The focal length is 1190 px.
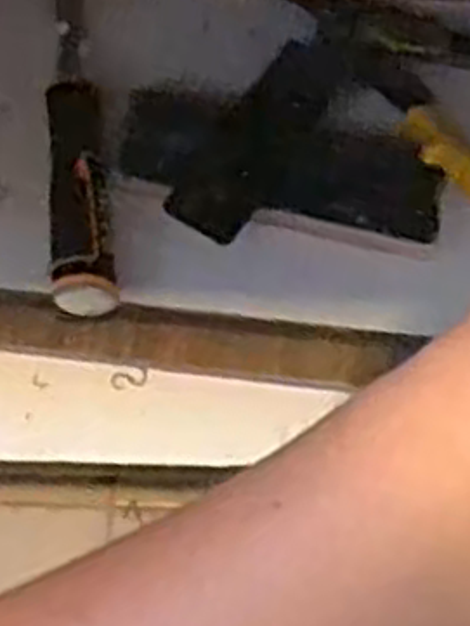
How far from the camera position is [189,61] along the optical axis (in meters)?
0.668

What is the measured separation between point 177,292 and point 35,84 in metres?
0.151

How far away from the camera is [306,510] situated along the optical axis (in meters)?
0.247

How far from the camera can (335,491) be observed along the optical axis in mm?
247

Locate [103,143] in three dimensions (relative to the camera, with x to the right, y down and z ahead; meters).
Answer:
(-0.069, -0.089, 0.623)

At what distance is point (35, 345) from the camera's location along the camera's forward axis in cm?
64.5

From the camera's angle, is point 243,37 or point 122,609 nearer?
point 122,609

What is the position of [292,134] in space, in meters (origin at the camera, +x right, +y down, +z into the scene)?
(0.030, -0.096, 0.639)

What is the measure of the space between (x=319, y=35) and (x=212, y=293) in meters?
0.158

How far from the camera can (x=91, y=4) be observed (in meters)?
0.668

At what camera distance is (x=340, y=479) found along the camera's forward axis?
24.8 cm

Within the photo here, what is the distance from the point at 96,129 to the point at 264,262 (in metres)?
0.113

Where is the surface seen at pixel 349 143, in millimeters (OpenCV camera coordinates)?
(62, -92, 644)

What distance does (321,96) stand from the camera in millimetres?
647

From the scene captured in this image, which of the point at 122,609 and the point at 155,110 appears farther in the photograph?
the point at 155,110

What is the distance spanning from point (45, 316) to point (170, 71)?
0.512 feet

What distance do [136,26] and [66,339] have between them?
182 mm

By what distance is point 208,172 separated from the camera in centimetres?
62.7

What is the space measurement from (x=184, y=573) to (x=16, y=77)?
46.7 centimetres

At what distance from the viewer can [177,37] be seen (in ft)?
2.192
